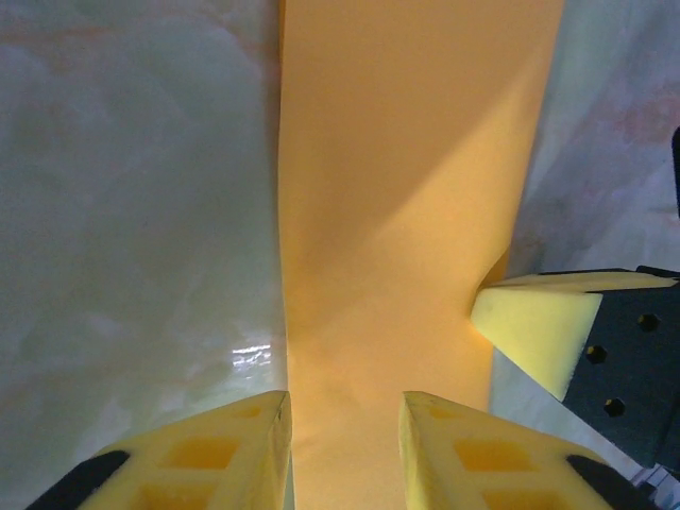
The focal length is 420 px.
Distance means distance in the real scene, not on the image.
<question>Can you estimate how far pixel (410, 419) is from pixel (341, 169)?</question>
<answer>6.2 centimetres</answer>
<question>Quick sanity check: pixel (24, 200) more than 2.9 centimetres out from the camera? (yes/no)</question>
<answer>yes</answer>
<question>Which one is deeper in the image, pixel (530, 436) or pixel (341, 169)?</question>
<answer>pixel (341, 169)</answer>
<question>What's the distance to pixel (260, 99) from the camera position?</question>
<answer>9.1 centimetres</answer>
